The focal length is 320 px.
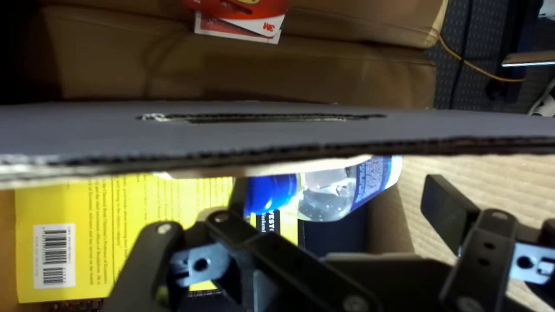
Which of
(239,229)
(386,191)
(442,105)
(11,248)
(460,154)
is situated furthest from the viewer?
(442,105)

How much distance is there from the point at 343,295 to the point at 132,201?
0.213 metres

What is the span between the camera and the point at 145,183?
24.4cm

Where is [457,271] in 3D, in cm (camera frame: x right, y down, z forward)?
(4.5, 2.9, 8.0)

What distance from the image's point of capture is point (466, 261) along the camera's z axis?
0.285 feet

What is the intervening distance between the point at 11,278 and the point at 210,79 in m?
0.229

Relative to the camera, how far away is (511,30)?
3.525 feet

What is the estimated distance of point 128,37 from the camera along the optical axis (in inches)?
11.85

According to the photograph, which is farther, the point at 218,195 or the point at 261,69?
the point at 261,69

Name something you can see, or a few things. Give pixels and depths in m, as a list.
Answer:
- bottle (328, 197): 0.184 m

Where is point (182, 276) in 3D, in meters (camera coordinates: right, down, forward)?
(-0.034, 0.042, 0.111)

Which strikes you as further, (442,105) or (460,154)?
(442,105)

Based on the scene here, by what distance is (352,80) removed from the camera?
15.31 inches

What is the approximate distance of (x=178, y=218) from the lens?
0.248 meters

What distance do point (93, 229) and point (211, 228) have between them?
0.177 metres

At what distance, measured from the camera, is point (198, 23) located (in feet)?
1.034

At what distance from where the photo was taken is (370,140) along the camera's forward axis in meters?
0.076

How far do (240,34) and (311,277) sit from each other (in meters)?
0.303
